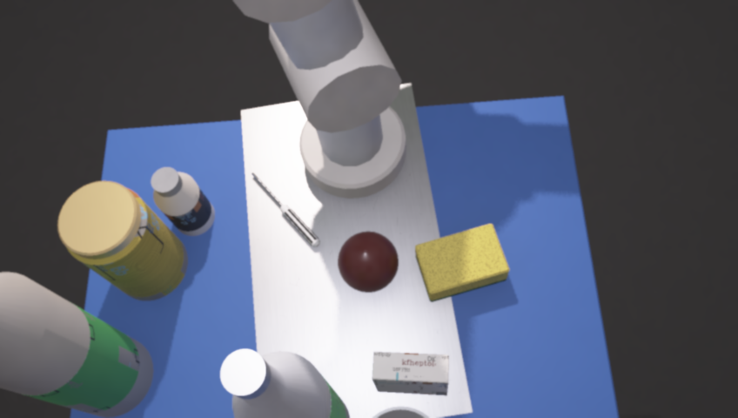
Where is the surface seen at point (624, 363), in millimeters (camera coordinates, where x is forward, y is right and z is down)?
(1372, 501, 303)

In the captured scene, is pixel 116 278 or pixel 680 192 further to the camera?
pixel 680 192

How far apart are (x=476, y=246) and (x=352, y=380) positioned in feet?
0.645

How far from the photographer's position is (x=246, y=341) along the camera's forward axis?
0.775 m

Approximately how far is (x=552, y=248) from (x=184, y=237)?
0.429 metres

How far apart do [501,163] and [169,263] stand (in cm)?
39.9

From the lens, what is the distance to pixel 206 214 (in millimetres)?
813

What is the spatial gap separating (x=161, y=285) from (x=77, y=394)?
15.8 cm

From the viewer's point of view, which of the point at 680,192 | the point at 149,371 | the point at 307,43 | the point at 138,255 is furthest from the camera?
the point at 680,192

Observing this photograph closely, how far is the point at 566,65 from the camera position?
165.3 cm

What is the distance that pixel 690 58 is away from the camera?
163.2 centimetres

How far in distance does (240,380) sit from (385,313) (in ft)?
1.095

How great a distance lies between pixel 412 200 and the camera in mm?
825

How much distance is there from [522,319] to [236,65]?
1.193m

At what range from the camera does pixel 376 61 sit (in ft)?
2.062

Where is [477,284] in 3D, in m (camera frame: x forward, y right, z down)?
(0.758, 0.117, 0.082)

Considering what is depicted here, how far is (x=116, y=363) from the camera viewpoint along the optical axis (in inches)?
26.78

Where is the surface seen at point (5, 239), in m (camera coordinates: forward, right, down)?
(1.598, -0.830, 0.069)

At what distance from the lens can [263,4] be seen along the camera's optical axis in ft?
1.653

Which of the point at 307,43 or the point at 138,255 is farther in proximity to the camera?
the point at 138,255

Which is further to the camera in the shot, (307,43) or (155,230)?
(155,230)

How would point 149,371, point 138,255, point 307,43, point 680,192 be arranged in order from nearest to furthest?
1. point 307,43
2. point 138,255
3. point 149,371
4. point 680,192

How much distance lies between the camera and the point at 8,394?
145.3 centimetres
